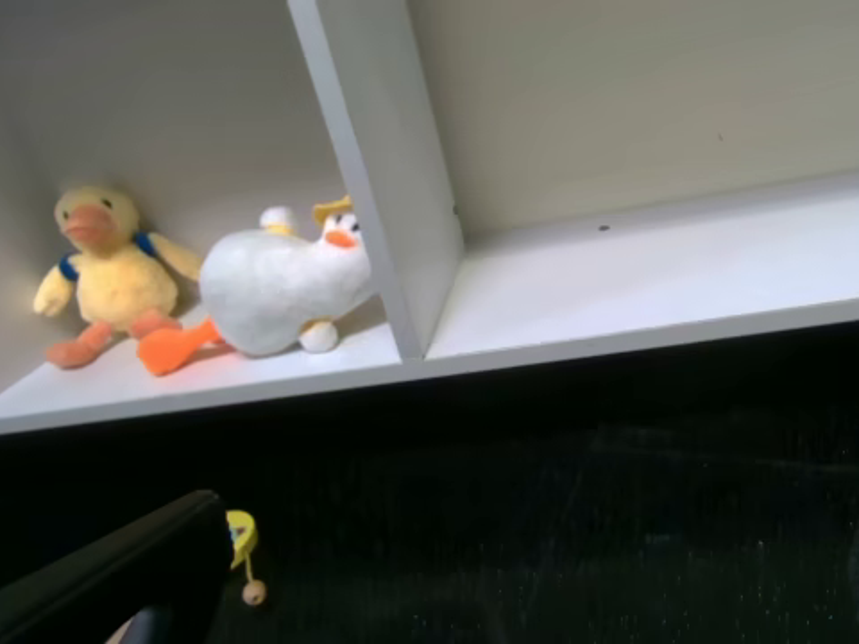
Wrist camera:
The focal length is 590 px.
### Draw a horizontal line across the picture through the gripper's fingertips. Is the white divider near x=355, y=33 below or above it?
above

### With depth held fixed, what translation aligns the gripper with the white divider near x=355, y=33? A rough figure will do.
3 in left / 3 in up

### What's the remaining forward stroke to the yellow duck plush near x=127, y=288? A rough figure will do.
12 in

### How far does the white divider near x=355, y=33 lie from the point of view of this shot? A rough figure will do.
11 in

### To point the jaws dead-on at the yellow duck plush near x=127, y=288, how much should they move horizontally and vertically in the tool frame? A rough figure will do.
11 in left / 4 in down

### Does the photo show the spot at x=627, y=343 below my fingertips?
no

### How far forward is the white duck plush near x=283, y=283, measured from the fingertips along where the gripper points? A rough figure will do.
9 in

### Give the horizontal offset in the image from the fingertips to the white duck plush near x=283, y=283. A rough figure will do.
5 in left

